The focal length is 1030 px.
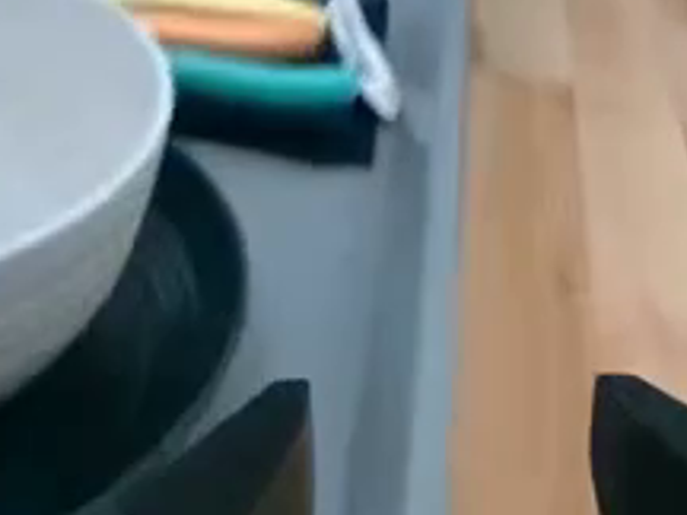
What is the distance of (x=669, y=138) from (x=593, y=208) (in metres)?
0.07

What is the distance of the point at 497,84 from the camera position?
430 millimetres

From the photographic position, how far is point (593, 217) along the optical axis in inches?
14.12

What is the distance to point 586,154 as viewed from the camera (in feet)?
1.29

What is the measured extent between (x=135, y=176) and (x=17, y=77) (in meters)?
0.09

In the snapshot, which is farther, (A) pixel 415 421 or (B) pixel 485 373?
(B) pixel 485 373

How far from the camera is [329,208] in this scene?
0.34 m

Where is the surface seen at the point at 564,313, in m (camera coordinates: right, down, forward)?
(0.068, 0.017, 0.315)

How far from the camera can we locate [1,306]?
0.19 metres

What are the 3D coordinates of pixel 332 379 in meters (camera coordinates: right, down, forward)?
(-0.003, 0.033, 0.278)

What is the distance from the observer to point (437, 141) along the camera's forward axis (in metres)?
0.34

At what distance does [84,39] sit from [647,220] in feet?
0.67

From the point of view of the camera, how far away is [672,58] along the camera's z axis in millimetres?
470

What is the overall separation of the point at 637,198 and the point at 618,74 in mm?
98

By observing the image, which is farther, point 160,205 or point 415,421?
point 160,205

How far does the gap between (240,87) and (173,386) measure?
0.15 meters

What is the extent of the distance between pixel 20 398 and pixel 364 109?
0.582 feet

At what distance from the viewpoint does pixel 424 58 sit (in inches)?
16.26

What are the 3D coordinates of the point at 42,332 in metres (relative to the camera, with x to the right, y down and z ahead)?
(-0.059, 0.015, 0.203)

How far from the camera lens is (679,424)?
0.09m
